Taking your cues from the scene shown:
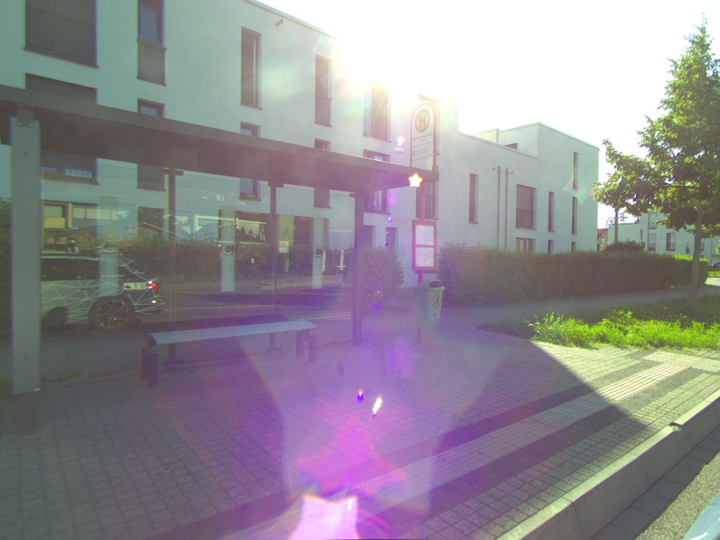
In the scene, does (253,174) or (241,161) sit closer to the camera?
(241,161)

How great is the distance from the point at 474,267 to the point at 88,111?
412 inches

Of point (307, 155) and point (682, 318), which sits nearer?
point (307, 155)

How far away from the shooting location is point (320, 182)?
605 cm

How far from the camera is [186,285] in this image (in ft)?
25.7

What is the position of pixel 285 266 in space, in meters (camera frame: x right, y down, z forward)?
(-1.48, -0.08, 9.01)

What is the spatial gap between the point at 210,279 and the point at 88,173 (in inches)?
248

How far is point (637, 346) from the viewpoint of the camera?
22.8 feet

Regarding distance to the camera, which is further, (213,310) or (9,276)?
(213,310)

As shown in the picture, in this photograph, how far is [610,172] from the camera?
12.3 m

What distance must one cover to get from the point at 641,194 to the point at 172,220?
11162 millimetres

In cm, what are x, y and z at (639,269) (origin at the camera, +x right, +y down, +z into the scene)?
(1227, -1, 1911)

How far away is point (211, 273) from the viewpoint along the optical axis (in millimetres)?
8093

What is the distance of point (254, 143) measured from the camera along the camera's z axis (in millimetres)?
4046

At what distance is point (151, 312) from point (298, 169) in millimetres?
4034

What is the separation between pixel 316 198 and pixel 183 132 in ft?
40.3

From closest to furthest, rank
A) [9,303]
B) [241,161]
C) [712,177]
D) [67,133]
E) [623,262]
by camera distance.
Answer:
[67,133]
[241,161]
[9,303]
[712,177]
[623,262]

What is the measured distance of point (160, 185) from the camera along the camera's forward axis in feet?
41.8

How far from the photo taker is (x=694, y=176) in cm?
1046

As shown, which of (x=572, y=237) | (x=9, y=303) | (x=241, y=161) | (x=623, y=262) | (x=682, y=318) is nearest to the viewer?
(x=241, y=161)

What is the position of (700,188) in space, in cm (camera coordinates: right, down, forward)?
(923, -212, 1168)

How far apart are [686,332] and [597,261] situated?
9191 mm

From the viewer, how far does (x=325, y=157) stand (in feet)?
14.9
